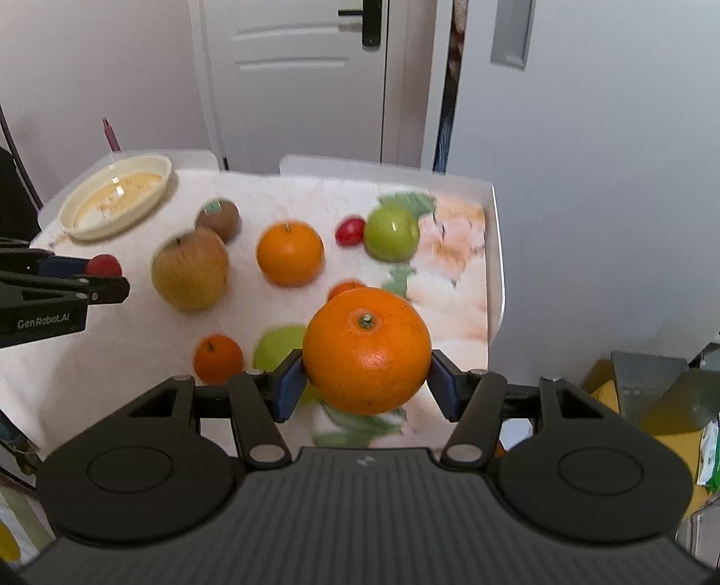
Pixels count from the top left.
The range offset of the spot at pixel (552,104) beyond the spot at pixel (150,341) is 3.6 inches.
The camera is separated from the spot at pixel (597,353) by 25.8 inches.
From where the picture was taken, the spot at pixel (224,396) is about 3.5 inches away.
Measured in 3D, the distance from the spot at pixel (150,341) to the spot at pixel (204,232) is 4.3 inches.
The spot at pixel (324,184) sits 16.4 inches from the camera.
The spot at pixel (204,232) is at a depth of 10.3 inches.
